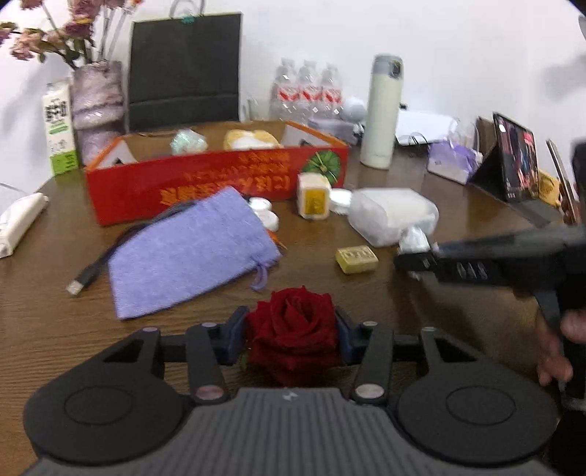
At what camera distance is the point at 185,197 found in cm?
28.7

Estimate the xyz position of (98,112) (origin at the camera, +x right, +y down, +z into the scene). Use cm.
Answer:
(-40.6, -27.9, 41.9)

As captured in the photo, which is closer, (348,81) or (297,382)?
(297,382)

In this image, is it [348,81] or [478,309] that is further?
[348,81]

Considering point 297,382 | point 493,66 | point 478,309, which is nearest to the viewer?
point 297,382

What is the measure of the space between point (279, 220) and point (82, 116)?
50.7 centimetres

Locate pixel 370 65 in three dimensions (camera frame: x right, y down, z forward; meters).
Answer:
(0.240, -0.542, 0.674)

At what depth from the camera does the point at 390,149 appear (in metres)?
0.489

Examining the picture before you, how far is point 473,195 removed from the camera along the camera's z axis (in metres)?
0.439

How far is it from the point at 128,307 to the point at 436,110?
108.7cm

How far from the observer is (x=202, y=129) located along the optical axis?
1.455 ft

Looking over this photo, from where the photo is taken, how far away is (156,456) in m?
0.035

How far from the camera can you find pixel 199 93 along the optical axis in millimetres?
498

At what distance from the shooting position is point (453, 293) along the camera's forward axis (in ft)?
0.684

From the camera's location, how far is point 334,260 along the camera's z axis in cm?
24.0

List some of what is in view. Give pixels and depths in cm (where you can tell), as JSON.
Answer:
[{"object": "open red cardboard box", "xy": [220, 179], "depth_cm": 29.1}, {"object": "white thermos", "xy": [383, 114], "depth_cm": 44.6}, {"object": "clear plastic pack", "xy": [392, 214]}, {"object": "olive soap bar", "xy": [357, 259], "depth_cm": 22.5}, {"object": "wooden table", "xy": [55, 330]}, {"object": "yellow-labelled cube", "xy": [313, 196], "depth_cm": 28.8}]

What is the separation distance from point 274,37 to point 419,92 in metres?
0.535

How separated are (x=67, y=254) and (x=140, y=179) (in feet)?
0.379
